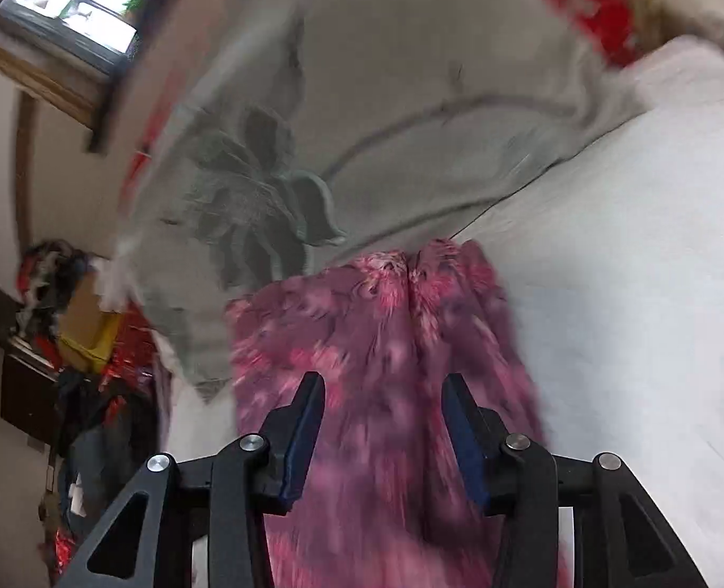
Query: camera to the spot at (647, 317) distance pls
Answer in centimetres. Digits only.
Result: 11.2
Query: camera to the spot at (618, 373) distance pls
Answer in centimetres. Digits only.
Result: 11.3
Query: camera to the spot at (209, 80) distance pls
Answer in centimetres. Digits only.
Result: 15.8
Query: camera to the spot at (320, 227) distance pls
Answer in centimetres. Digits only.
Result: 19.9
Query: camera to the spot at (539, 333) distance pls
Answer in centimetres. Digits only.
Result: 15.5
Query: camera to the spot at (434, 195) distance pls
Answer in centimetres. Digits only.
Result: 17.2
